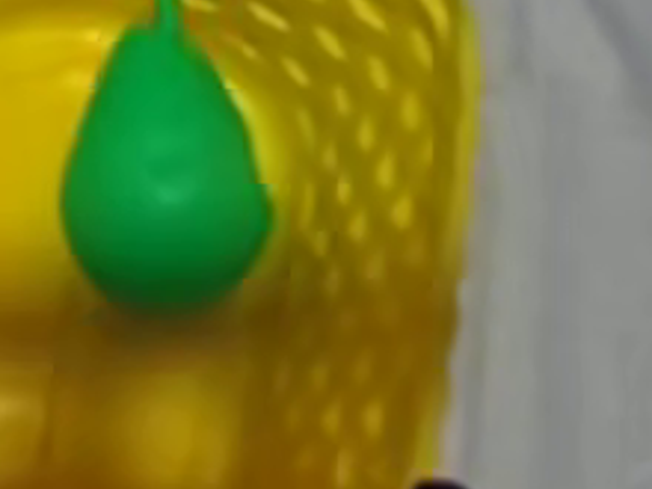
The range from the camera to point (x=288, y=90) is 35.2 cm.
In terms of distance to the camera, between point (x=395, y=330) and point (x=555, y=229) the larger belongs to point (x=555, y=229).
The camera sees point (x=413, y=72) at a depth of 30.6 cm.
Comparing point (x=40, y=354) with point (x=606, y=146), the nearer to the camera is point (x=40, y=354).
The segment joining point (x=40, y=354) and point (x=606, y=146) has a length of 20.6 cm.
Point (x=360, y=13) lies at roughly 31.1 cm from the camera.
